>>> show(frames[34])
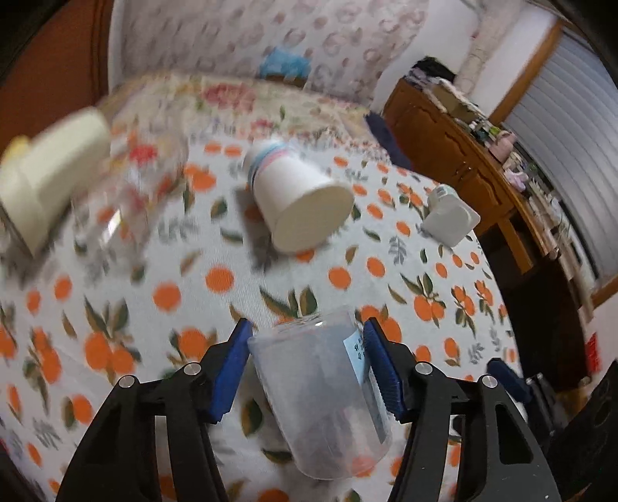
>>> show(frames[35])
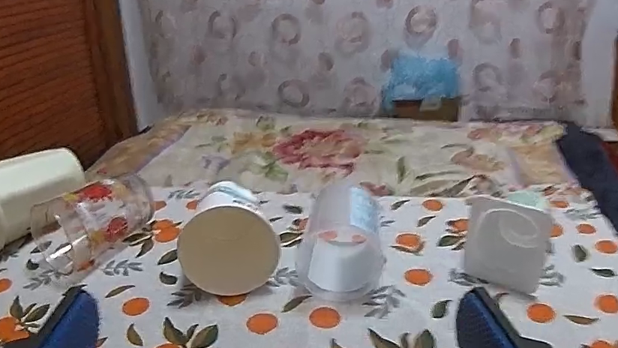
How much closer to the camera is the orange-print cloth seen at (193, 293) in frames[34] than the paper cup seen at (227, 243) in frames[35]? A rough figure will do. 0.16 metres
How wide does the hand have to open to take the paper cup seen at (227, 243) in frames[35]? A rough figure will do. roughly 0.07 metres
